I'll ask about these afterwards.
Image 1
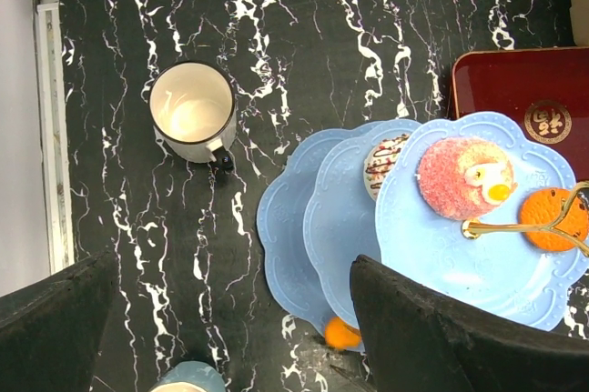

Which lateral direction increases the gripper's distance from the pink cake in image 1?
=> left
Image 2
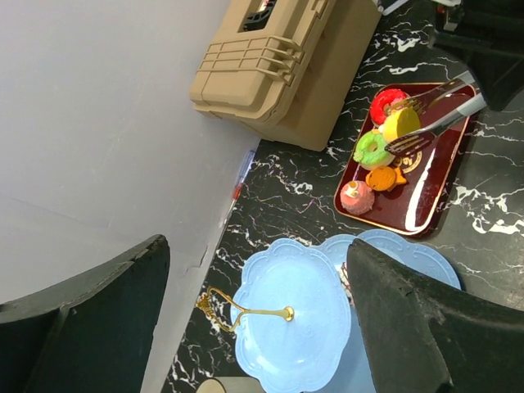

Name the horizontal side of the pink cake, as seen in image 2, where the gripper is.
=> left
